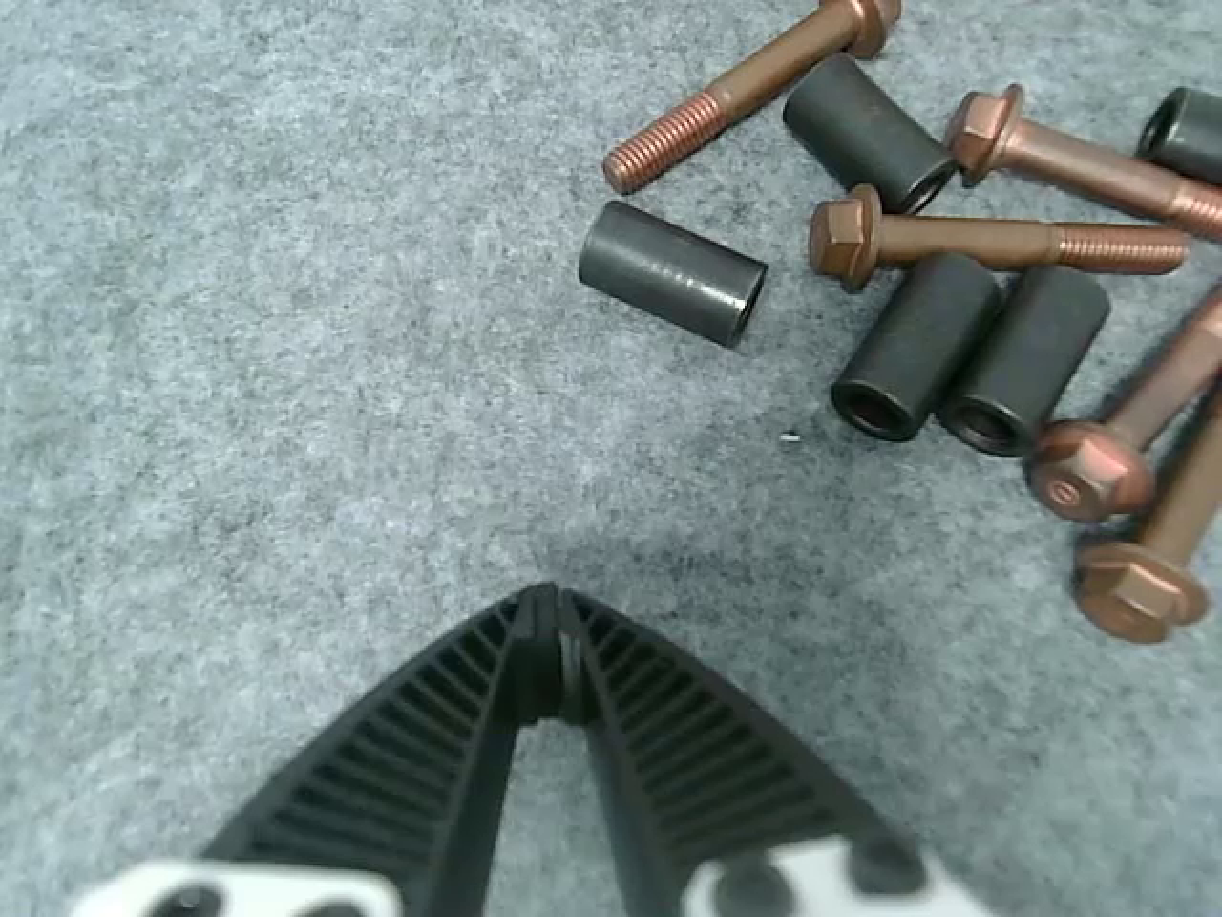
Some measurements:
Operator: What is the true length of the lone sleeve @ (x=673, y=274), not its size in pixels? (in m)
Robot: 0.035
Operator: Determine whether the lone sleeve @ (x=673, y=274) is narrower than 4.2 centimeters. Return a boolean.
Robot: True
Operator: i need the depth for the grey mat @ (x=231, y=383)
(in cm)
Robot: 17.5
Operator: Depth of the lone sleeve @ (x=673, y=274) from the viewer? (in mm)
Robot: 164
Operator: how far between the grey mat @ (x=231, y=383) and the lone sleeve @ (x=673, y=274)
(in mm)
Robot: 91
